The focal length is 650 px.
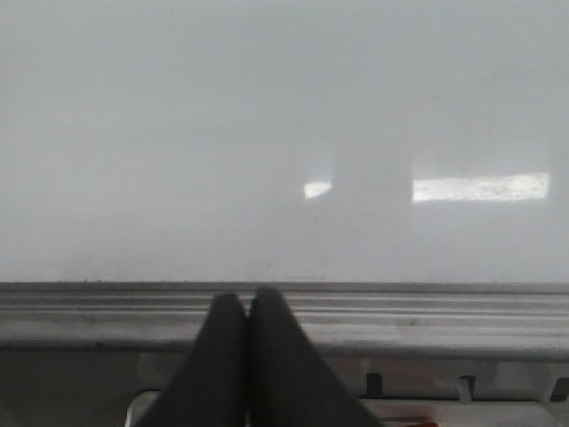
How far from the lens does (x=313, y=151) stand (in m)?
0.180

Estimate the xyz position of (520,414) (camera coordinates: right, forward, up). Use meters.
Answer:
(0.107, 0.315, -0.091)

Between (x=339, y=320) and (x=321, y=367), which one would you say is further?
(x=339, y=320)

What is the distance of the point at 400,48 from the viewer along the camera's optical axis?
0.173 meters

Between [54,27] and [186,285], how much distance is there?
8.5cm

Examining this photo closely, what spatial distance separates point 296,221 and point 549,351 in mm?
73

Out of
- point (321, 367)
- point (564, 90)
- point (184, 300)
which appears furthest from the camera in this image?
point (184, 300)

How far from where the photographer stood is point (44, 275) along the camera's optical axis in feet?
0.649

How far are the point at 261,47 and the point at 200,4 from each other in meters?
0.021

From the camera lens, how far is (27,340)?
197 mm

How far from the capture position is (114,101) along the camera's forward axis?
0.187 meters

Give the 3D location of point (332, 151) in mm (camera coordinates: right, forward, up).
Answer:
(13, 180, 17)

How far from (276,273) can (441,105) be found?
0.065m

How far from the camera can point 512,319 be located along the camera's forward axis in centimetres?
17.8

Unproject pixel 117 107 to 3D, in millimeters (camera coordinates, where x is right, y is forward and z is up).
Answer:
(-49, 187, 31)

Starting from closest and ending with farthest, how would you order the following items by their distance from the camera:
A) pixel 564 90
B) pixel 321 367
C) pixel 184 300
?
pixel 321 367
pixel 564 90
pixel 184 300

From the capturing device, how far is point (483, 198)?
0.576 ft

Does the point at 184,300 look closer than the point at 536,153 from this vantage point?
No

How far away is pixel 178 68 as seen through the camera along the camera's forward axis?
0.183m

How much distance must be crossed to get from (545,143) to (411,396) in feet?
0.626

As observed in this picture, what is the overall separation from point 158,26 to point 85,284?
80 mm

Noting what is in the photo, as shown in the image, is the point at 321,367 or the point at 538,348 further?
the point at 538,348

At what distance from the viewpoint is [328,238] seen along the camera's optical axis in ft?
0.603
